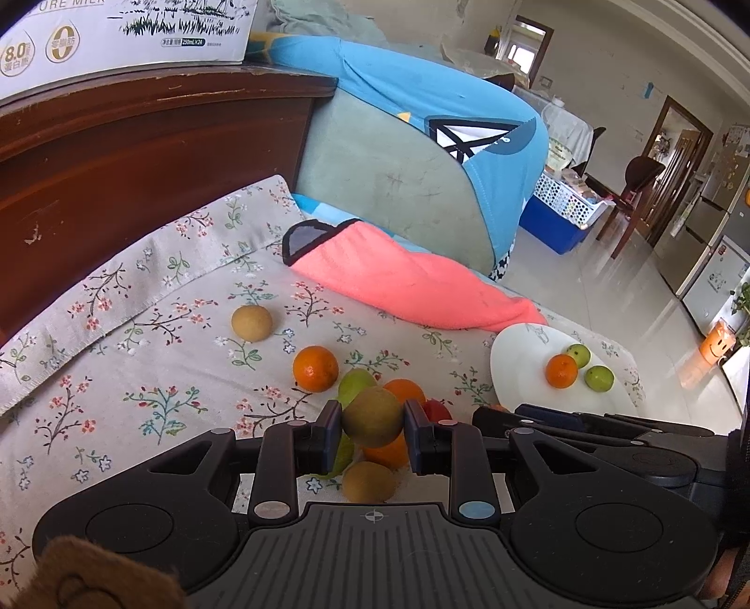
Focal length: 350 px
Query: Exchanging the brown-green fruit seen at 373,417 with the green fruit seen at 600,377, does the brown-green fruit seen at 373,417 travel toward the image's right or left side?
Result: right
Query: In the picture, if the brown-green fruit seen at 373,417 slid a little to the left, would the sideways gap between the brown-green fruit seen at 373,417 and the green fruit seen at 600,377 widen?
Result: yes
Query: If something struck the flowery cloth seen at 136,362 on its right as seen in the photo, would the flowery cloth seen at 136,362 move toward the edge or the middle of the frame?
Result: the edge
